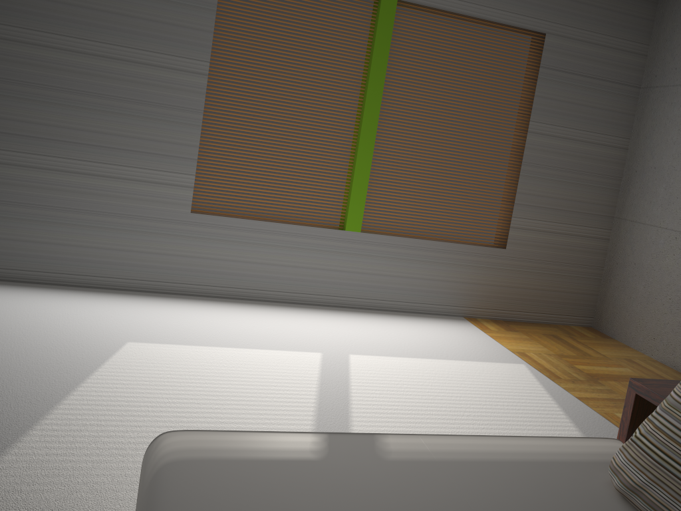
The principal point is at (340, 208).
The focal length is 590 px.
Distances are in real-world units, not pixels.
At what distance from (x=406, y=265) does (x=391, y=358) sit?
129 centimetres

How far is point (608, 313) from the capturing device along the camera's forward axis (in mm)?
5513

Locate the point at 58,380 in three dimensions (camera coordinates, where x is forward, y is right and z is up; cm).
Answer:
(292, -140, -86)

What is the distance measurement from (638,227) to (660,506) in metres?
4.28

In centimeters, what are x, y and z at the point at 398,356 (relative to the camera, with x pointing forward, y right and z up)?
(404, 40, -102)

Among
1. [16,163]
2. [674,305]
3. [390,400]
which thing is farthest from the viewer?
[674,305]

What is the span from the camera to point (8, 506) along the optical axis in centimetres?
198

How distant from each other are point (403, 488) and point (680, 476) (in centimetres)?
69

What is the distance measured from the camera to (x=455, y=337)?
467 centimetres

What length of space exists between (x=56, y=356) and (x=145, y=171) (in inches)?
66.1

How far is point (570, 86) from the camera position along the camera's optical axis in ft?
17.3

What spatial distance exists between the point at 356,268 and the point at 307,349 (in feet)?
4.07

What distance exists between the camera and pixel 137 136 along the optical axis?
4421mm

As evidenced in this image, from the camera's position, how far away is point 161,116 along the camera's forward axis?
444 cm

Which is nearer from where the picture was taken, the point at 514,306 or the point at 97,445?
the point at 97,445

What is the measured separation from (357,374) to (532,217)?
2596 mm

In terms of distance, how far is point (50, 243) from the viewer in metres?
4.37

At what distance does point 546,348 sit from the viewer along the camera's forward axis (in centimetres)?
475

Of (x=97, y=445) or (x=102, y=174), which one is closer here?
(x=97, y=445)

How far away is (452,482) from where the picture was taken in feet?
5.17

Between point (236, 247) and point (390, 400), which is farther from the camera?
point (236, 247)

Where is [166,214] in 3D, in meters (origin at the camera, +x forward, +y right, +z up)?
(4.55, -1.35, -0.05)

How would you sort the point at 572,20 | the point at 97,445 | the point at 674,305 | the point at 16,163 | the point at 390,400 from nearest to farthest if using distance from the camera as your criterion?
the point at 97,445
the point at 390,400
the point at 16,163
the point at 674,305
the point at 572,20
